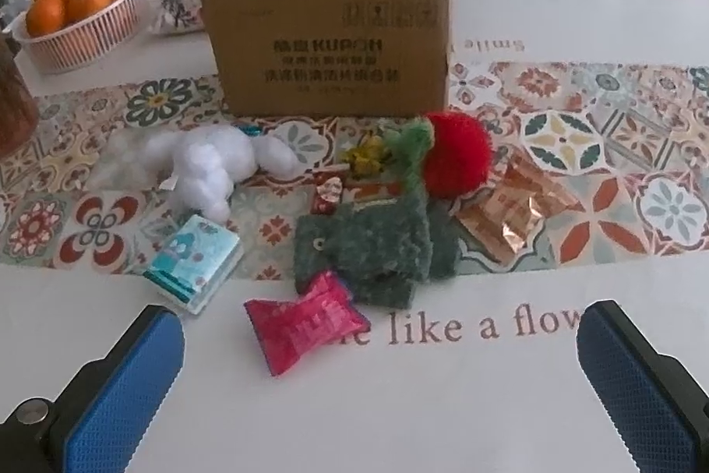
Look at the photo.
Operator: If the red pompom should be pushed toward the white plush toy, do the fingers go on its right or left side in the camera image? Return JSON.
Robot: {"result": "right"}
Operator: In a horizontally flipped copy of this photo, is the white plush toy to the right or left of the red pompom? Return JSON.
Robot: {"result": "right"}
